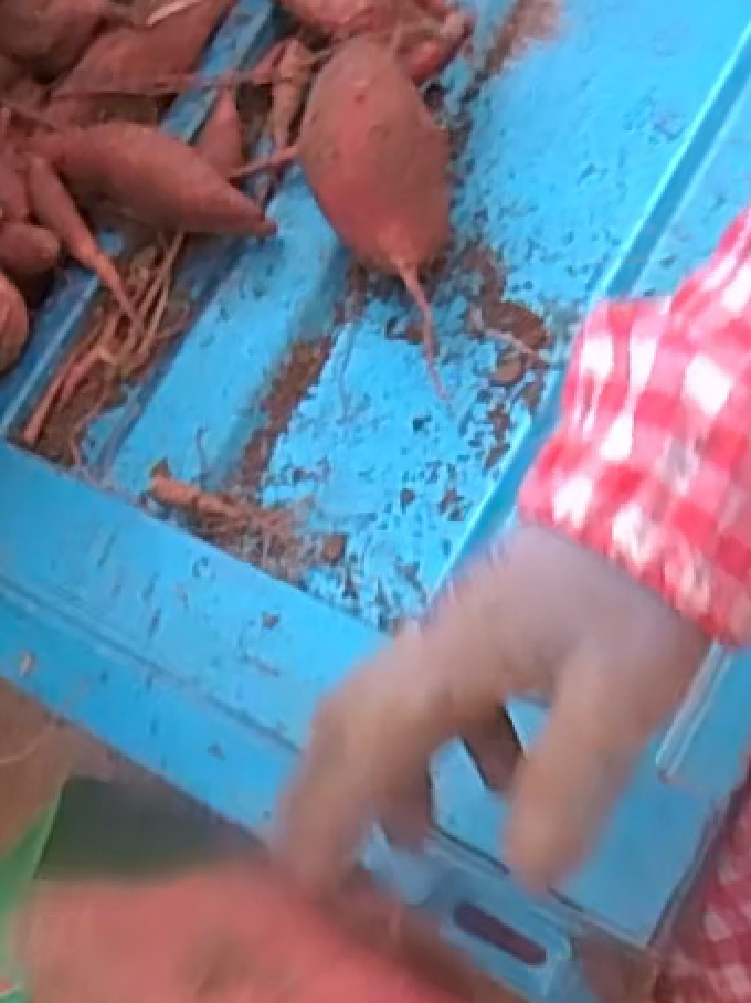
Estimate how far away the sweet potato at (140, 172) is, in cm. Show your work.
Edges: (39, 136), (272, 233)
Physical span ≈ 13.5 cm
Span in pixels = sqrt((272 - 39)^2 + (233 - 136)^2) = 252 px
Focal length ≈ 1240 px
Distance from the camera = focal length * physical span / span in pixels = 1240 * 13.5 / 252 = 66.4 cm
